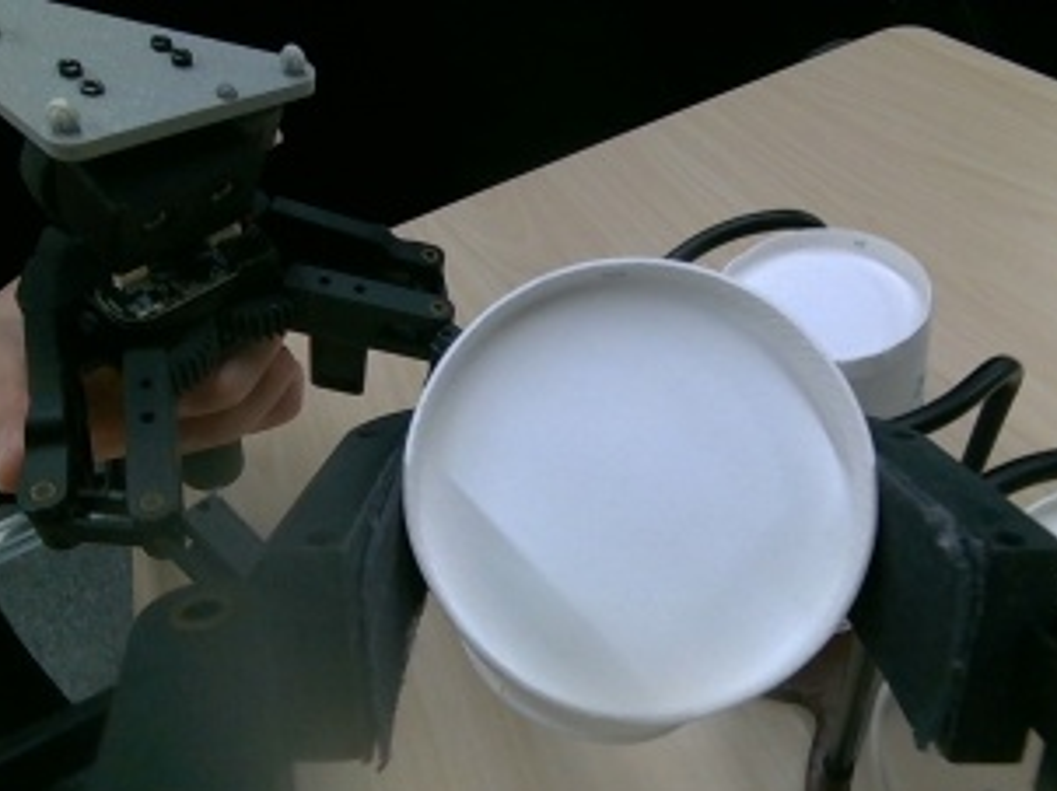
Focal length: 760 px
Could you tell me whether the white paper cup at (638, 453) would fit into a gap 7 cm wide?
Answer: Yes
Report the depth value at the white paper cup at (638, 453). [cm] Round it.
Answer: 8
